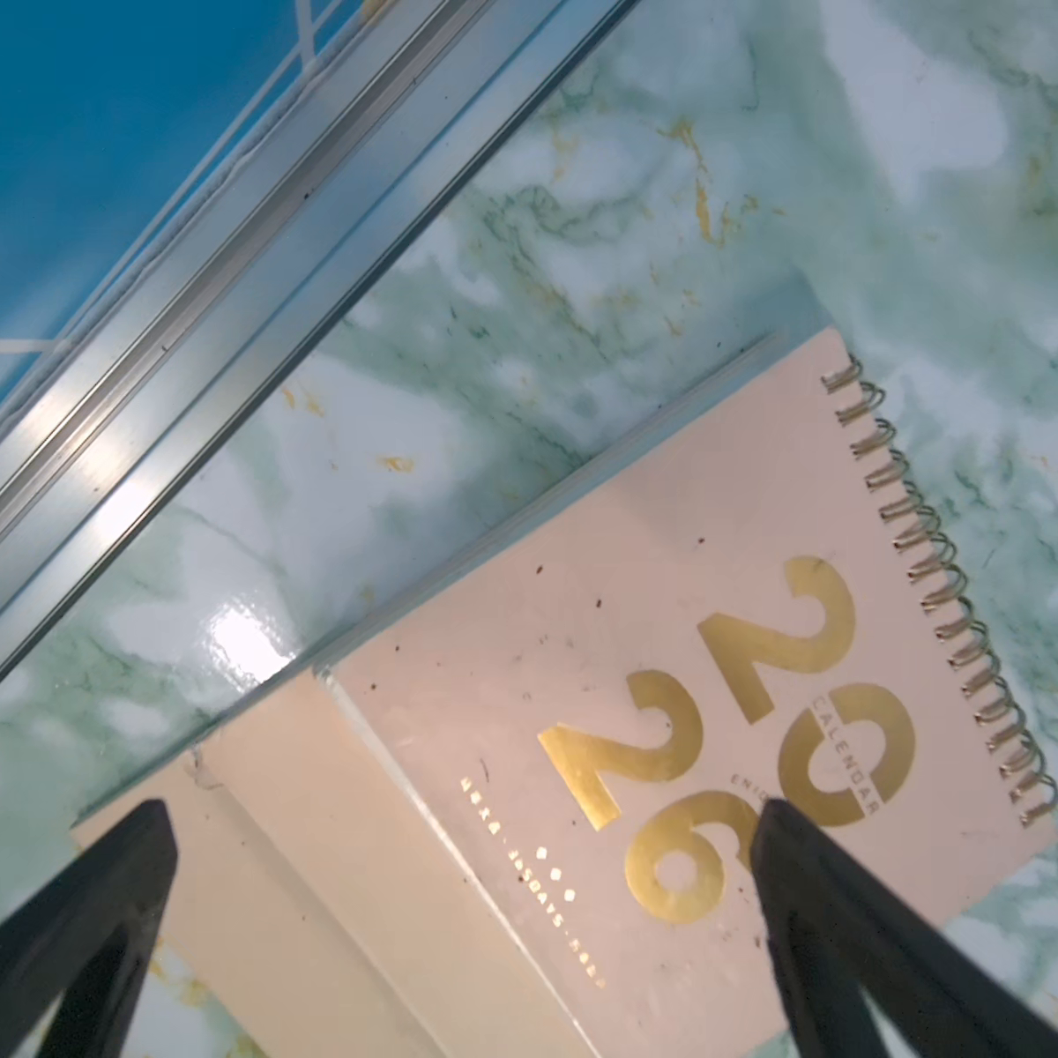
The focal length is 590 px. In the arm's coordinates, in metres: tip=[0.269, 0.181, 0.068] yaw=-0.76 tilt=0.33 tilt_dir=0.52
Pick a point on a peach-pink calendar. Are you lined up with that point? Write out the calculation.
Peach-pink calendar: pixel (585, 660)
Where the gripper would land: (429, 675)
Gap right in the image ≈ 0.039 m
Gap up in the image ≈ 0.003 m
Image right, in the arm's axes = (cos(yaw), sin(yaw)) = (cos(-0.76), sin(-0.76)) = (0.725, -0.689)
Image up, in the arm's axes = (-sin(yaw), cos(yaw)) = (0.689, 0.725)
Move = gap right * image right + gap up * image up = 0.039 * (0.725, -0.689) + 0.003 * (0.689, 0.725) = (0.030, -0.025) m
Target = tip + move = (0.269, 0.181) + (0.030, -0.025) = (0.299, 0.156) m
Length of the move = sqrt(0.030^2 + (-0.025)^2) = 0.039 m
Lined up (within 0.02 m)? 0.039 >= 0.02, so no
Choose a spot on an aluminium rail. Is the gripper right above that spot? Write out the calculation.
Aluminium rail: pixel (127, 411)
Where the gripper would land: (429, 675)
Gap right in the image ≈ -0.085 m
Gap up in the image ≈ 0.062 m
Image right, in the arm's axes = (cos(yaw), sin(yaw)) = (cos(-0.76), sin(-0.76)) = (0.725, -0.689)
Image up, in the arm's axes = (-sin(yaw), cos(yaw)) = (0.689, 0.725)
Move = gap right * image right + gap up * image up = -0.085 * (0.725, -0.689) + 0.062 * (0.689, 0.725) = (-0.019, 0.104) m
Target = tip + move = (0.269, 0.181) + (-0.019, 0.104) = (0.250, 0.285) m
Length of the move = sqrt((-0.019)^2 + 0.104^2) = 0.106 m
Lined up (within 0.02 m)? 0.106 >= 0.02, so no
